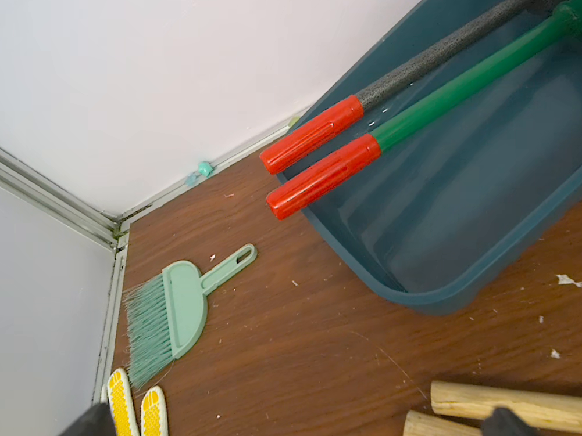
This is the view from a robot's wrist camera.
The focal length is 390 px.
After a horizontal mirror of the image, is the handle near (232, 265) found to the right or left of the green shaft?
Right
Suppose the green shaft is dragged straight away from the handle. Which way does it move in the camera's view, left or right?
Right
